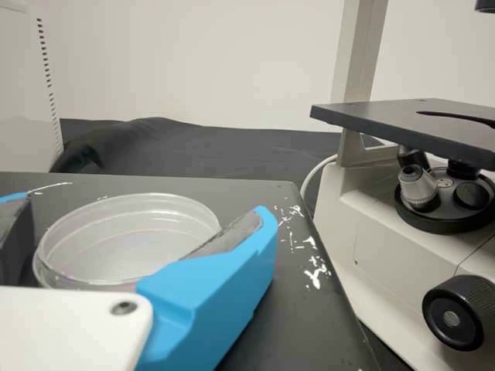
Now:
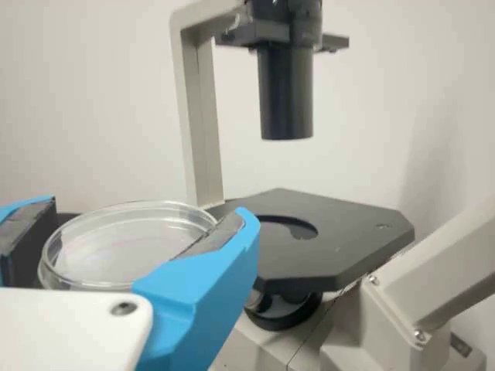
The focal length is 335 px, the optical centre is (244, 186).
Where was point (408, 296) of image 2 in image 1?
out of view
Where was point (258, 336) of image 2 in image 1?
[412, 234]
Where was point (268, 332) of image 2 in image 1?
[425, 233]
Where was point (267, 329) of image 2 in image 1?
[424, 229]
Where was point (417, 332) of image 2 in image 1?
out of view
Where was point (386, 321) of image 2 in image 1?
out of view
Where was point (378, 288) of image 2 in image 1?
out of view
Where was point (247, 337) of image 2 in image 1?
[396, 232]
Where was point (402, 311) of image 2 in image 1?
out of view
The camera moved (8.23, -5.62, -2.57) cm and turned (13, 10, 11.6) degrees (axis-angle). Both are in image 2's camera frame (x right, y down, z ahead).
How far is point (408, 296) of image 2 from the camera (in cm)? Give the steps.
Match in image 1: out of view, so can't triangulate
Depth: about 19.7 cm
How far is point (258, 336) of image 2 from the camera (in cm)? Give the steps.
Match in image 1: (412, 234)
Lens distortion: small
With the camera's turn undone = (412, 234) rotated by (-13, -10, -11.6) degrees = (364, 280)
Shift in x = 364 - 258 = 106 px
Pixels from centre = 364 - 244 = 120 px
Depth = (focal length * move right - pixels from centre * move ahead) / shift = (335 * 8.23 - 120 * (-2.57)) / 106 = (2757.05 - (-308.4)) / 106 = 3065.45 / 106 = 28.9 cm
